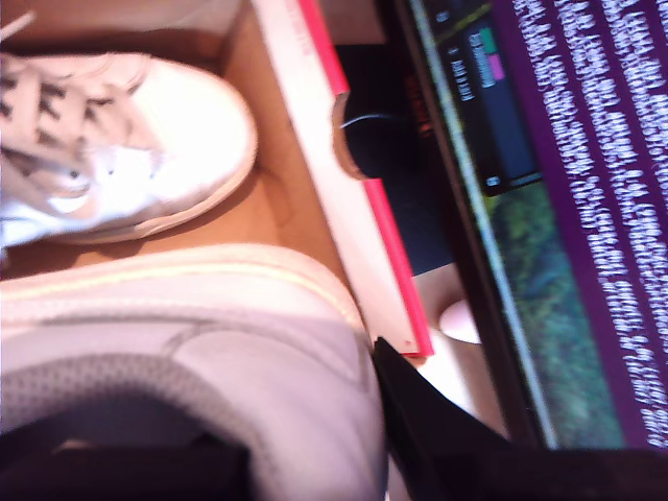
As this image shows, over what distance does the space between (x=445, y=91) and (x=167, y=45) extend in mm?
156

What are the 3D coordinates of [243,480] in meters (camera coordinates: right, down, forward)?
(-0.012, 0.030, 0.062)

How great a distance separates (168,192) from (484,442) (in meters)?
0.20

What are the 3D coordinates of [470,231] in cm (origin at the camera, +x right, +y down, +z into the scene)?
(6.4, -1.0, 23.4)

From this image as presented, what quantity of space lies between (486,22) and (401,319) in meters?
0.14

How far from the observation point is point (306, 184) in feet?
0.84

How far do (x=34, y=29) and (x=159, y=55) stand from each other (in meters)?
0.07

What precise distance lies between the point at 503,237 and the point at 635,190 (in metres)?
0.06

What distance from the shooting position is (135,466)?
5.5 cm

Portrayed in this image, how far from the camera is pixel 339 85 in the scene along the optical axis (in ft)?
0.70

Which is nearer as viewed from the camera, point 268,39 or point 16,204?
point 16,204

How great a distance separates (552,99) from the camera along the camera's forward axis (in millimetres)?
191

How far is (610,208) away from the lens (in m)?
0.18

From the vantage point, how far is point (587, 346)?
0.20 m

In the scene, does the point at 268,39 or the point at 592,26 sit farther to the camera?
the point at 268,39

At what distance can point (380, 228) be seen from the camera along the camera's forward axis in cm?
21.7

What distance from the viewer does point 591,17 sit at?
6.86 inches

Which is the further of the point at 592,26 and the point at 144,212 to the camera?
the point at 144,212

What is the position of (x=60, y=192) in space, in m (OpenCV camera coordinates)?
(-0.117, -0.024, 0.200)

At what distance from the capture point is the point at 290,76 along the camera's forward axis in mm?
237

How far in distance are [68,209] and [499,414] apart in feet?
1.13
